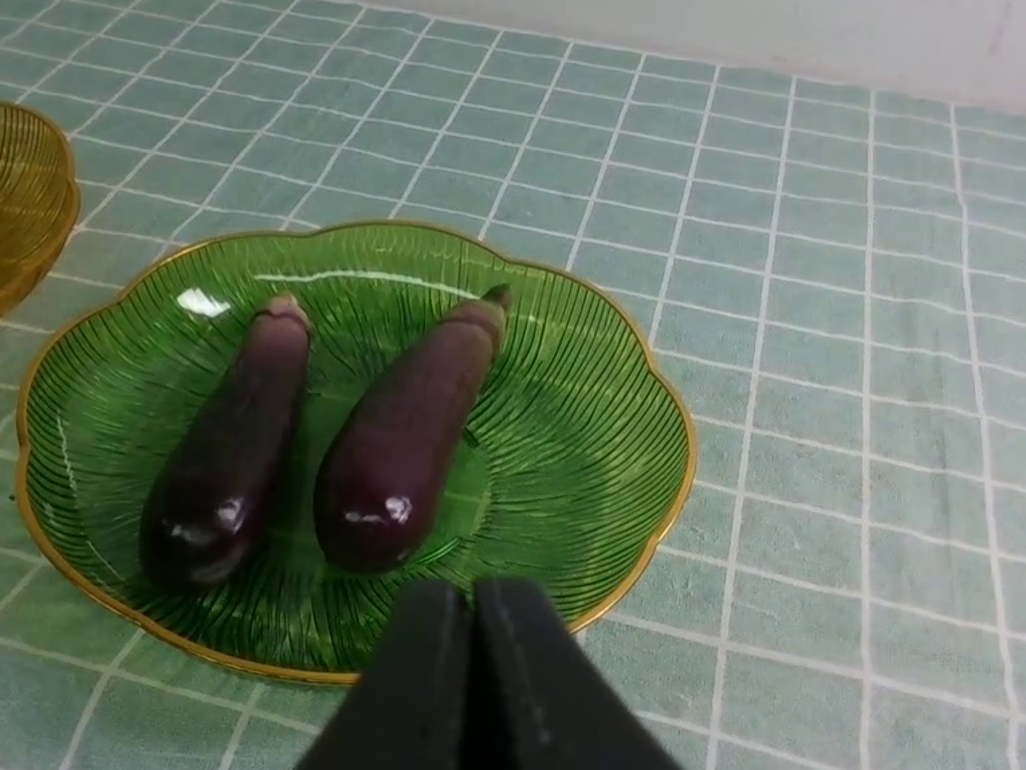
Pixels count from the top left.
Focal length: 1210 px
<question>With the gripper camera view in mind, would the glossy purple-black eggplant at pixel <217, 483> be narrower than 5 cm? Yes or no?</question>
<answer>yes</answer>
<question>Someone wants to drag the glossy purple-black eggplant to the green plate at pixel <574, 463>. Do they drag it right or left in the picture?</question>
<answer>right</answer>
